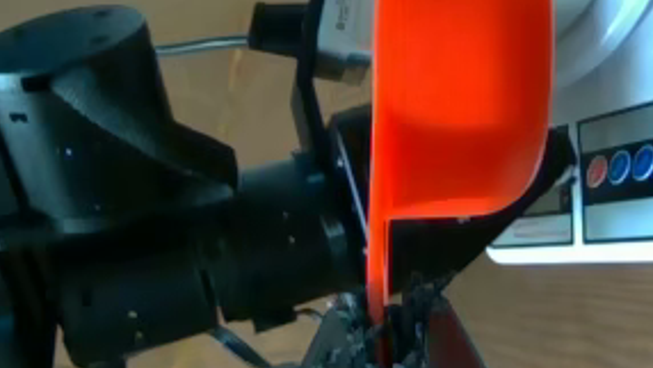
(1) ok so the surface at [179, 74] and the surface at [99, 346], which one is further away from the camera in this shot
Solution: the surface at [179, 74]
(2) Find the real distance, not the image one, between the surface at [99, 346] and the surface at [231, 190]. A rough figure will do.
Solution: around 69 millimetres
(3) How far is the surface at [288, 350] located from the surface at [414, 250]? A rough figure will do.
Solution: around 446 millimetres
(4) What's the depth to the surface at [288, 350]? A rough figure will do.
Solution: around 693 millimetres
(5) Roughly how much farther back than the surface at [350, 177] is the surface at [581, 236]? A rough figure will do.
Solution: around 68 millimetres
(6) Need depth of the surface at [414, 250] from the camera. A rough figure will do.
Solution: around 269 millimetres
